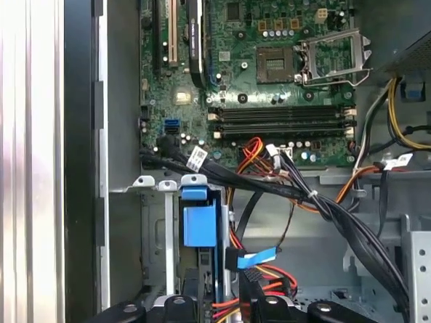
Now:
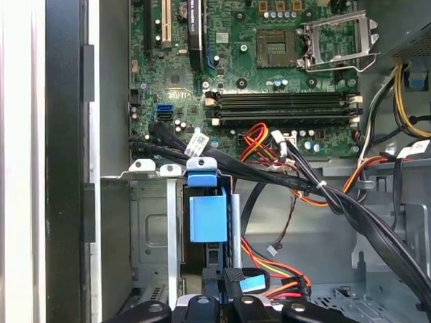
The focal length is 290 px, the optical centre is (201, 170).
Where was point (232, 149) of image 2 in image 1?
[234, 159]
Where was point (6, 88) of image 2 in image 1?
[32, 105]
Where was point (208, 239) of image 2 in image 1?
[199, 244]
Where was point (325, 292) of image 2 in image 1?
[323, 293]
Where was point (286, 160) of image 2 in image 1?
[280, 171]
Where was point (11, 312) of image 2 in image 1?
[38, 304]
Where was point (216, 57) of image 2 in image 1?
[218, 75]
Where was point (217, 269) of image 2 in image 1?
[208, 270]
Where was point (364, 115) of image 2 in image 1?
[359, 127]
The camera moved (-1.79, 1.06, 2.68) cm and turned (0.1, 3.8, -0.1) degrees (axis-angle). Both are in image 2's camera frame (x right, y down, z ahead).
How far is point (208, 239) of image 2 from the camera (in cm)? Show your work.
Same point in image 1: (199, 244)
Lens distortion: small
Without the rotation = (199, 244) rotated by (-0.1, -3.8, 0.1) degrees = (180, 245)
Parallax in x = 180 - 208 = -28 px
Pixels from centre = 180 - 201 = -21 px
Depth = (focal length * move right - pixels from centre * move ahead) / parallax = (290 * (-1.79) - (-21) * 2.68) / (-28) = (-519.1 - (-56.28)) / (-28) = -462.82 / (-28) = 16.5 cm
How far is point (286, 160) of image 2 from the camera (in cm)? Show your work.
Same point in image 1: (280, 171)
Lens distortion: small
Without the rotation = (280, 171) rotated by (-0.1, -3.8, 0.1) degrees = (260, 172)
Parallax in x = 260 - 286 = -26 px
Pixels from centre = 260 - 201 = 59 px
Depth = (focal length * move right - pixels from centre * move ahead) / parallax = (290 * (-1.79) - 59 * 2.68) / (-26) = (-519.1 - 158.12) / (-26) = -677.22 / (-26) = 26.0 cm
